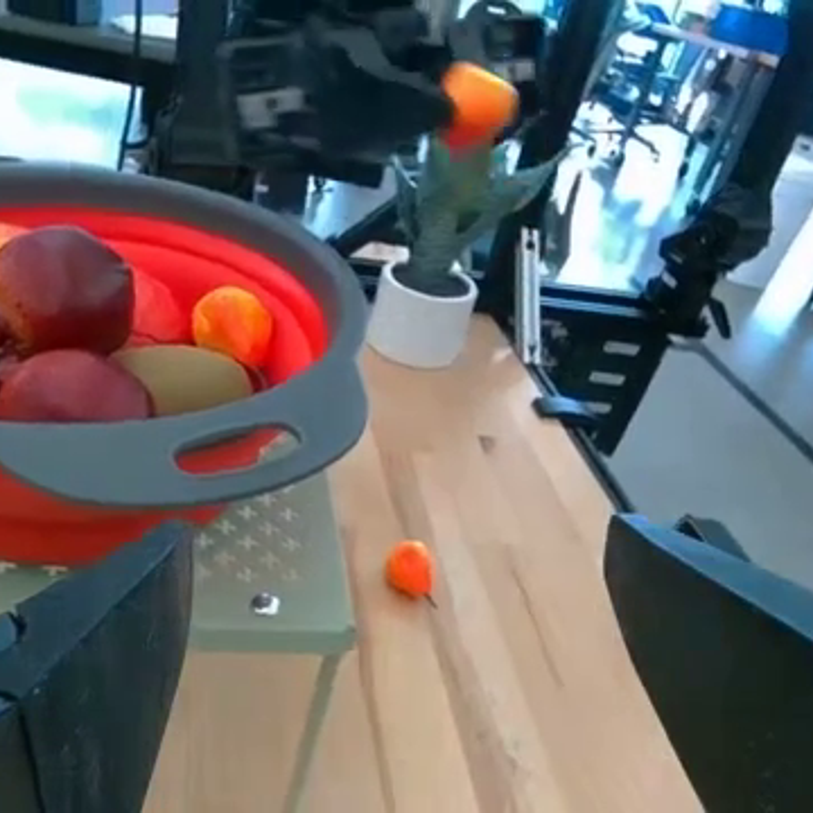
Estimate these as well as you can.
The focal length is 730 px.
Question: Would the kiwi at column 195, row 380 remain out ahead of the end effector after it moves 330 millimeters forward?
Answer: No.

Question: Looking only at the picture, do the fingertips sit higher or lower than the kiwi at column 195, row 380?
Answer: The fingertips are lower in the picture.

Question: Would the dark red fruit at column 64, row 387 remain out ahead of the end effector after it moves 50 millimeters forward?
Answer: Yes.

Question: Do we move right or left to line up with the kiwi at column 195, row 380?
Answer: Looks like left.

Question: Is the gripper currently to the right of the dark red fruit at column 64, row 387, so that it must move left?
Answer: Yes.

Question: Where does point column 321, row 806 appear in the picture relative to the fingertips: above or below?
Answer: In the picture, point column 321, row 806 is below the fingertips.

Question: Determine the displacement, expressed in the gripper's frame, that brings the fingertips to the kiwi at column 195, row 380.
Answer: The gripper should go 57 millimeters left, 21 millimeters down and 149 millimeters forward.

